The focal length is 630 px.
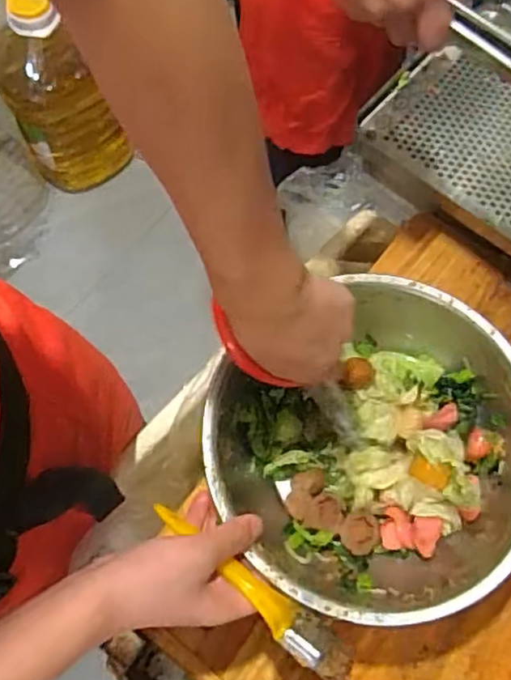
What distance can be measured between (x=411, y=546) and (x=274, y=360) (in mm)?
211

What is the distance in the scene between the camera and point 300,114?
3.035 ft

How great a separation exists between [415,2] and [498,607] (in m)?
0.481

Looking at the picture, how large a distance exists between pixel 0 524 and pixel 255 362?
192mm

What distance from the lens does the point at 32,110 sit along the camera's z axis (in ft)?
4.338

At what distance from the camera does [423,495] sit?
1.736ft

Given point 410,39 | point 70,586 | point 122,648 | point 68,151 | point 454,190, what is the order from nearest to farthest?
point 70,586 → point 410,39 → point 122,648 → point 454,190 → point 68,151

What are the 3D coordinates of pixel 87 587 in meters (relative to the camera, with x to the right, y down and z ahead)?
(-0.102, 0.150, 0.399)

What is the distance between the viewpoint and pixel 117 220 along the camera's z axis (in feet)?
5.039

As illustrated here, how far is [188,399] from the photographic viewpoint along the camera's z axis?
735 mm

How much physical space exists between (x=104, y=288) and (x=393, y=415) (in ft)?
3.545

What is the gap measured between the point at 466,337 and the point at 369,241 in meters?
0.358

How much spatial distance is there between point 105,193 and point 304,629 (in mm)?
1316

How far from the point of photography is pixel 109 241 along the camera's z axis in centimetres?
152.8

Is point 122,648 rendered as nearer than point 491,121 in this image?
Yes

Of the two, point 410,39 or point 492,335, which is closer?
point 410,39

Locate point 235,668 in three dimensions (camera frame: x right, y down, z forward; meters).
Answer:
(-0.015, 0.260, 0.517)

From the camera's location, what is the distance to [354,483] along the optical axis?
1.769 feet

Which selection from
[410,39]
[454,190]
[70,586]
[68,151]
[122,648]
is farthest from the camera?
[68,151]

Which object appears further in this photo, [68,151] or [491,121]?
[68,151]

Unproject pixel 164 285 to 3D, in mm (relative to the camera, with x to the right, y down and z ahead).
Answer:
(-211, -131, 1487)

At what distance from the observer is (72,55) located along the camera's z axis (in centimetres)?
133.0

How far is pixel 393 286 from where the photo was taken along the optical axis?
0.546 meters
